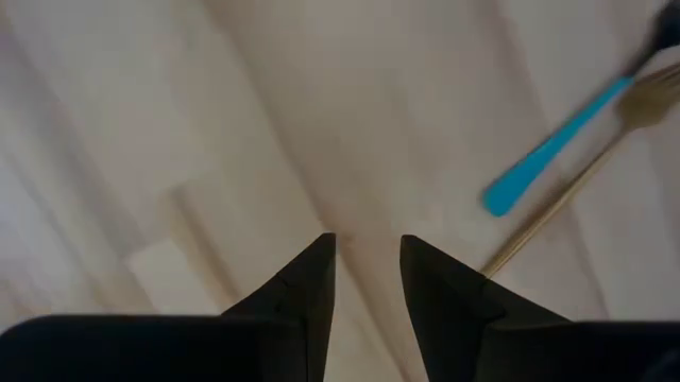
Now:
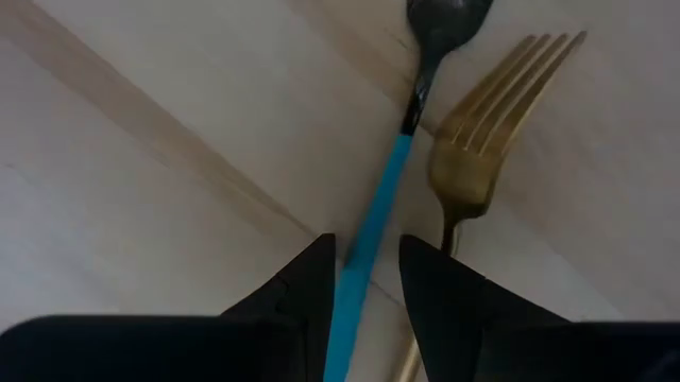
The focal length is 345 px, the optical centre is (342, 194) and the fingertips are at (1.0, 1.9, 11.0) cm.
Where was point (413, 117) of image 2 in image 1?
[637, 68]
